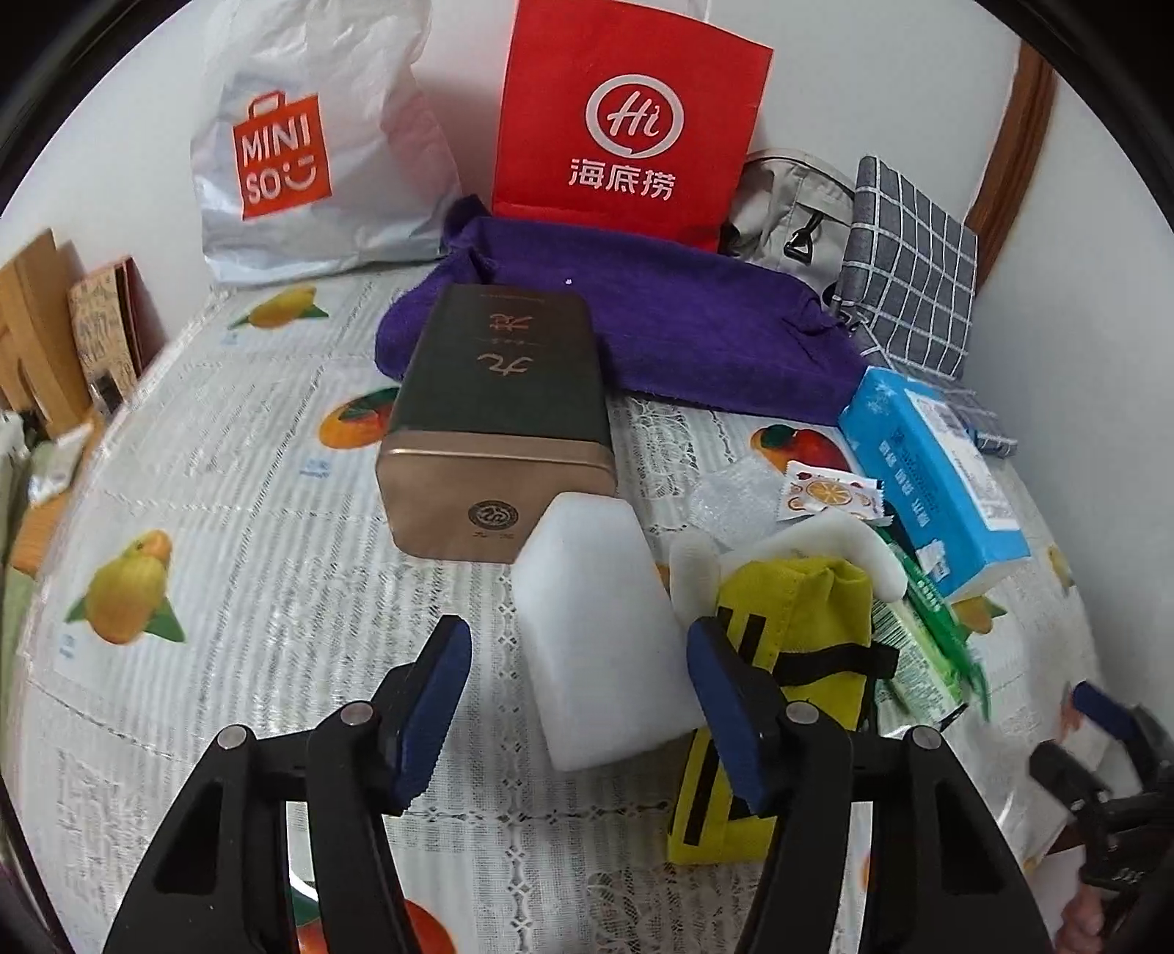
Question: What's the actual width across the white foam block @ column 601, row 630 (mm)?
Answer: 44 mm

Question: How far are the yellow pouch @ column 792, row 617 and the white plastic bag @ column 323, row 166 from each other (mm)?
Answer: 379 mm

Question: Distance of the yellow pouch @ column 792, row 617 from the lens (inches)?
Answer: 4.4 in

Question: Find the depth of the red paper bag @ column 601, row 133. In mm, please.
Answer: 287 mm

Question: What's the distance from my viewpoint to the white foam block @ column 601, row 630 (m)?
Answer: 0.117 m

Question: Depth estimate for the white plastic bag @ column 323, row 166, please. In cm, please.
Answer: 21.2 cm

